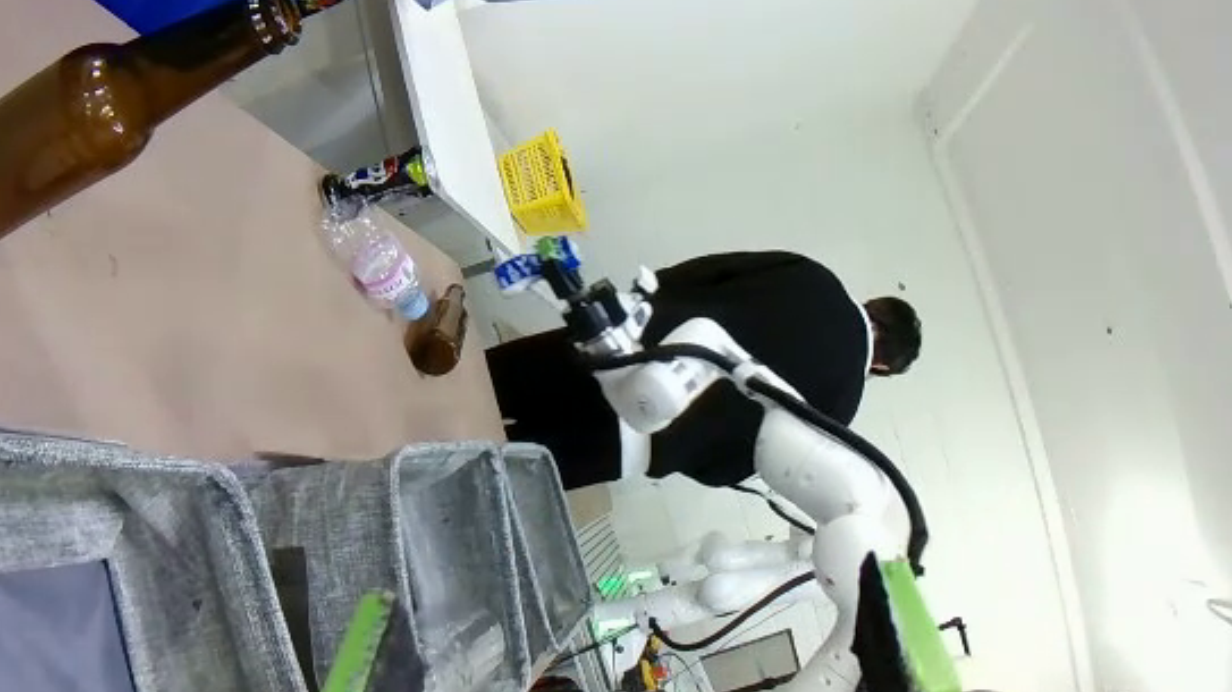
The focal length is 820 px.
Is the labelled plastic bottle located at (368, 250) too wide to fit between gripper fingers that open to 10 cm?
no
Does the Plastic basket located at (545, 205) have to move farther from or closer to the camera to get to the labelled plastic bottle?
closer
